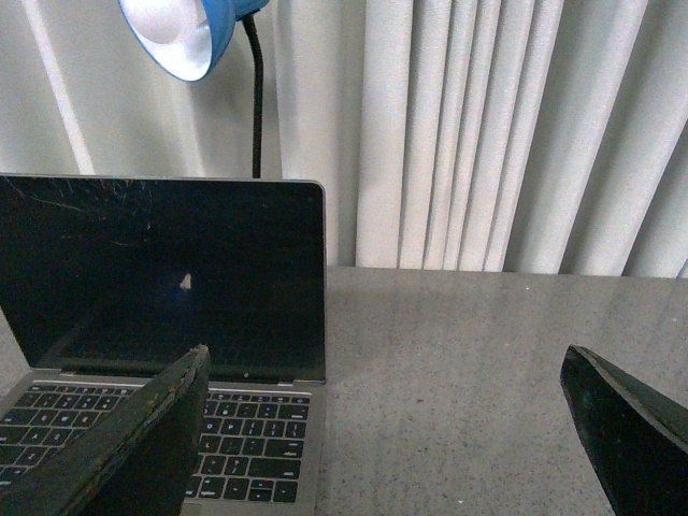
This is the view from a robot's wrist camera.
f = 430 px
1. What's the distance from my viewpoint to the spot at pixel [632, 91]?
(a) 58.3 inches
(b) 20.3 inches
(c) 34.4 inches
(b)
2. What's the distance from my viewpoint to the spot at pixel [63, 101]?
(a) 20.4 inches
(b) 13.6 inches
(a)
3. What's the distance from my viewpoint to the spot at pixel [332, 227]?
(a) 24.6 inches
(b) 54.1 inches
(a)
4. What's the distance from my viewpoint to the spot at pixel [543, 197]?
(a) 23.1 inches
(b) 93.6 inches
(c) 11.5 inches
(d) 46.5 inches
(a)
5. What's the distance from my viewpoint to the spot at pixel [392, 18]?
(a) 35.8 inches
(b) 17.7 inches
(b)
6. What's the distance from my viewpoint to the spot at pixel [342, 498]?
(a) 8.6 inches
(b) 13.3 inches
(b)
